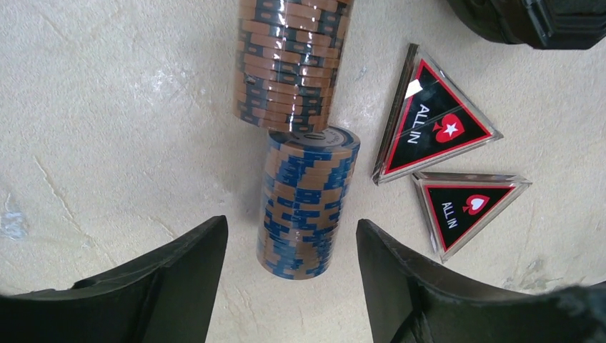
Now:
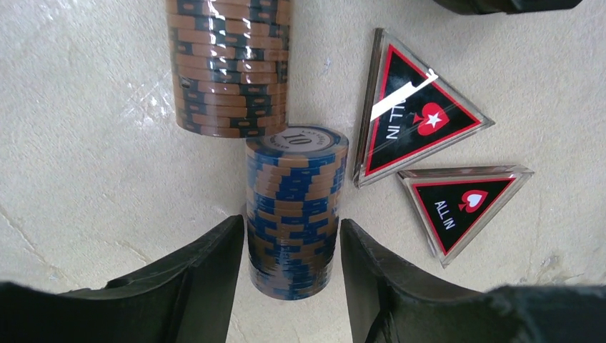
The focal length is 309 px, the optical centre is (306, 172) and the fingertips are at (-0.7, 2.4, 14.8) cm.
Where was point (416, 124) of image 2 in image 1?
[435, 132]
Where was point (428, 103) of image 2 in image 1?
[448, 114]
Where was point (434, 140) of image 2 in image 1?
[448, 147]
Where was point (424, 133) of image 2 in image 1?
[441, 141]
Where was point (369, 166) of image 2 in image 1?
[389, 165]
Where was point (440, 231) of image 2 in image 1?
[443, 230]
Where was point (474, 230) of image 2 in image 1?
[473, 231]
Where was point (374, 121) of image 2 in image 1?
[399, 126]
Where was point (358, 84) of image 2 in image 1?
[387, 91]
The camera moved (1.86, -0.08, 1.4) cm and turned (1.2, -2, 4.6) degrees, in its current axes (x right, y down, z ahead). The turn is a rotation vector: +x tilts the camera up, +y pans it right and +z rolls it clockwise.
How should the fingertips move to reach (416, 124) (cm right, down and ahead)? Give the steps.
In image 1: (435, 132)
Lens distortion: small
With the camera's turn undone = (435, 132) rotated by (-1.2, 2, -4.6) degrees = (444, 127)
Shift in x = 444 − 416 = 28 px
Pixels from centre = 444 − 306 = 138 px
Depth = (focal length × move right − pixels from centre × move ahead) ÷ shift = (309 × 1.86 − 138 × 1.4) ÷ 28 = (574.74 − 193.2) ÷ 28 = 381.54 ÷ 28 = 13.6 cm
Right of the camera = (x − centre x) × depth ÷ focal length = (416 − 306) × 13.6 ÷ 309 = 4.8 cm
Down from the camera = (y − centre y) × depth ÷ focal length = (124 − 172) × 13.6 ÷ 309 = -2.1 cm
From the fingertips = (right, down, depth) − fingertips = (4.8, -2.1, 13.6) − (-0.7, 2.4, 14.8) = (5.5, -4.5, -1.2) cm
Between the fingers? no
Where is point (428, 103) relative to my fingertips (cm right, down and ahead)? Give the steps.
In image 1: (448, 114)
Lens distortion: small
With the camera's turn undone = (448, 114) rotated by (-1.2, 2, -4.6) degrees = (456, 108)
Shift in x = 456 − 428 = 28 px
Pixels from centre = 456 − 306 = 150 px
Depth = (focal length × move right − pixels from centre × move ahead) ÷ shift = (309 × 1.86 − 150 × 1.4) ÷ 28 = (574.74 − 210) ÷ 28 = 364.74 ÷ 28 = 13.0 cm
Right of the camera = (x − centre x) × depth ÷ focal length = (428 − 306) × 13.0 ÷ 309 = 5.1 cm
Down from the camera = (y − centre y) × depth ÷ focal length = (103 − 172) × 13.0 ÷ 309 = -2.9 cm
From the fingertips = (right, down, depth) − fingertips = (5.1, -2.9, 13.0) − (-0.7, 2.4, 14.8) = (5.8, -5.3, -1.8) cm
Between the fingers? no
